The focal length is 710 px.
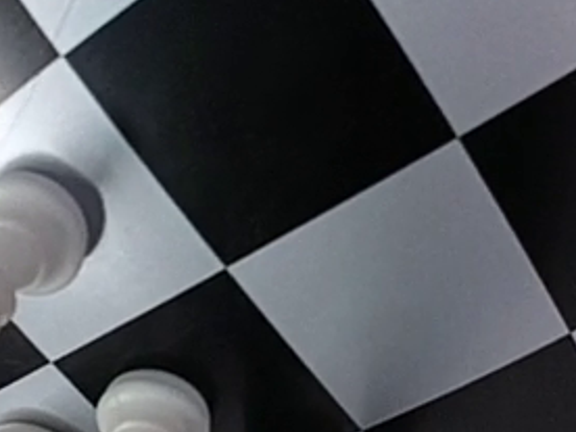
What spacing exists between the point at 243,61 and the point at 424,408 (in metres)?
0.052

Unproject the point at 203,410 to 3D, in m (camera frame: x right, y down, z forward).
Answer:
(-0.011, 0.026, 0.094)

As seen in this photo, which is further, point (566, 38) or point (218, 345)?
point (218, 345)

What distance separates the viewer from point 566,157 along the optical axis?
75 mm

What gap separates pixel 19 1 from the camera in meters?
0.072

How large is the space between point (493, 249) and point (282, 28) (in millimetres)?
35

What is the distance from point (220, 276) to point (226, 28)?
3.0 cm

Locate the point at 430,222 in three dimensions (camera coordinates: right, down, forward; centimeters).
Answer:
(1.6, 0.1, 8.0)

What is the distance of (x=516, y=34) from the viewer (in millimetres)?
69

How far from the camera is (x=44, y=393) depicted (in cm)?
9.9

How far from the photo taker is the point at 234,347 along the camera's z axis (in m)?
0.091

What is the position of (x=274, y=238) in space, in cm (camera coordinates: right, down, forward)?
(-0.2, 0.3, 8.3)

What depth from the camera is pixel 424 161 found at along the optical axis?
77mm

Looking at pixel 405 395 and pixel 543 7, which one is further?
pixel 405 395

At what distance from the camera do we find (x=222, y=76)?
2.93 inches

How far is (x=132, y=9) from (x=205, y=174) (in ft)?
0.066

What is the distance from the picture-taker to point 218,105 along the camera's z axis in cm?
7.6

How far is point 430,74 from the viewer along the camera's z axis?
0.072 metres

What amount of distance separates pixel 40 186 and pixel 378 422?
54 millimetres

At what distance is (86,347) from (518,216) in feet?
0.192
